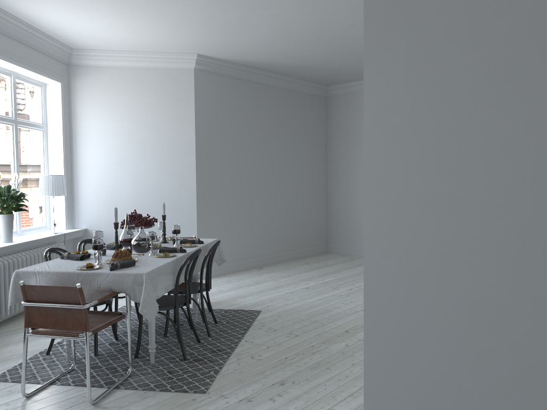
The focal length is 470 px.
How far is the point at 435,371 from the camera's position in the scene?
1453mm

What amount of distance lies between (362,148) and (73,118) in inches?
201

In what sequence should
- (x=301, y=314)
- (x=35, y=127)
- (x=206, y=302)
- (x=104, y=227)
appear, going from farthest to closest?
(x=104, y=227)
(x=35, y=127)
(x=301, y=314)
(x=206, y=302)

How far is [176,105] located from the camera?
6989 millimetres

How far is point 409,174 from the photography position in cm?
148

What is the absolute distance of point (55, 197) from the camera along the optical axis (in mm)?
6619

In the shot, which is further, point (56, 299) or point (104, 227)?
point (104, 227)

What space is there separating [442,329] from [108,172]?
244 inches

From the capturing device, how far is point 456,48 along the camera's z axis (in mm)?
1366

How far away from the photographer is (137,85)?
22.6ft

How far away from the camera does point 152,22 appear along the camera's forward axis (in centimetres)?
549

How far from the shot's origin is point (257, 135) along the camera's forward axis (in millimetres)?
8074

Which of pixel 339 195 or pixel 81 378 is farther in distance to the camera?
pixel 339 195

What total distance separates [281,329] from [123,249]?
1775 mm

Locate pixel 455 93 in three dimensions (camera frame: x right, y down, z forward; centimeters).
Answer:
(53, -32, 138)

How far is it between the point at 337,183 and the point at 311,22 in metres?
4.36

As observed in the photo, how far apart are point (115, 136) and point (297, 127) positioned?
3.44m

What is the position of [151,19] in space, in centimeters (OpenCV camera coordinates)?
(-139, -212, 540)

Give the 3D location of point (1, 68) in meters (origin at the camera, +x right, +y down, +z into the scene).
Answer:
(-3.22, -1.62, 5.61)

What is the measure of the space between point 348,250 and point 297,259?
1127 mm

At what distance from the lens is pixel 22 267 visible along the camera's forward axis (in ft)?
17.2

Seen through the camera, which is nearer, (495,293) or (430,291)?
(495,293)

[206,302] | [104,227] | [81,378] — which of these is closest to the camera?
[81,378]
